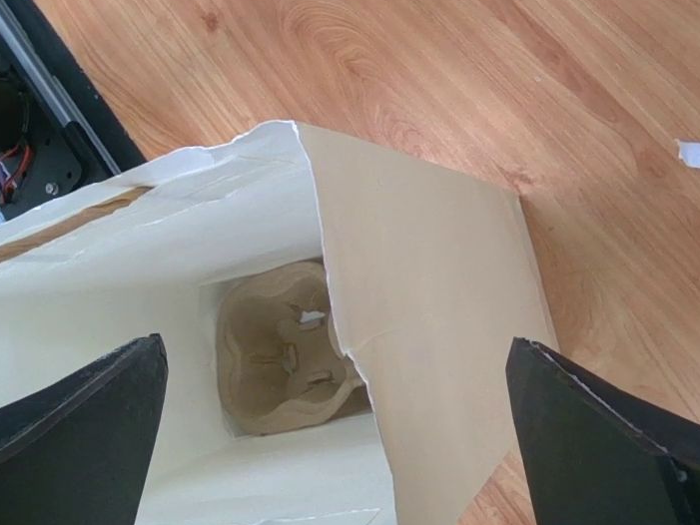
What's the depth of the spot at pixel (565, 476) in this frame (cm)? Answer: 11.1
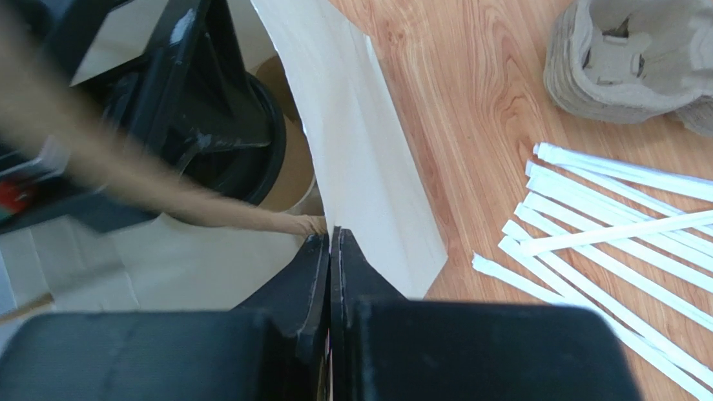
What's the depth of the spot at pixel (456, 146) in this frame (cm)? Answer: 41.6
